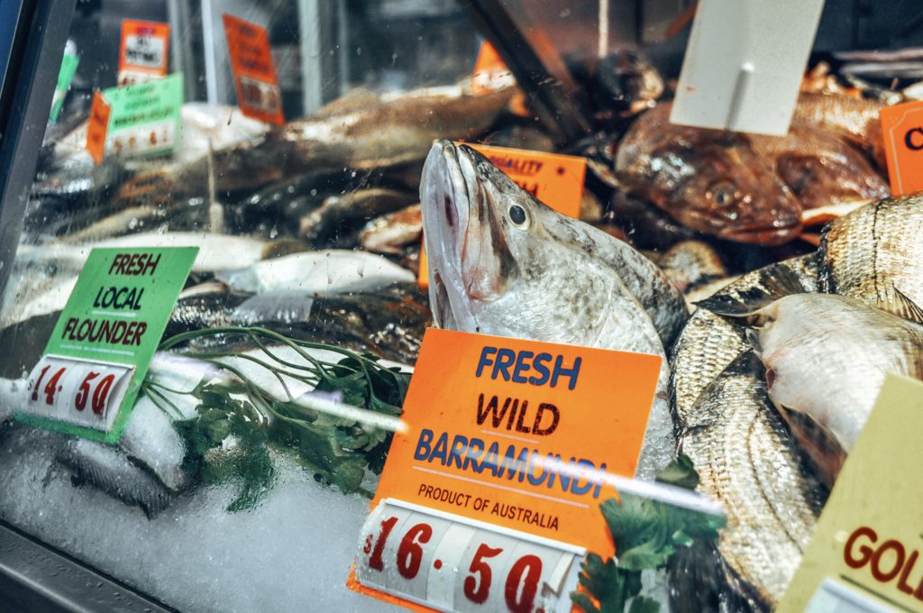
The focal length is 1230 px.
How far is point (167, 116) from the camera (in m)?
1.203
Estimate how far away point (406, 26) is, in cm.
113.4
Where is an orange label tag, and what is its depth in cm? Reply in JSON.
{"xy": [520, 433], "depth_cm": 62.8}
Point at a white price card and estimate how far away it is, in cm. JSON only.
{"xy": [77, 390], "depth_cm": 82.8}
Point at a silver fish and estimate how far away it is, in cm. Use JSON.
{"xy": [536, 273], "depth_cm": 69.6}
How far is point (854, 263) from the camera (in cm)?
72.4
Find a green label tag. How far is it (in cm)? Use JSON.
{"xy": [105, 342], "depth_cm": 83.9}
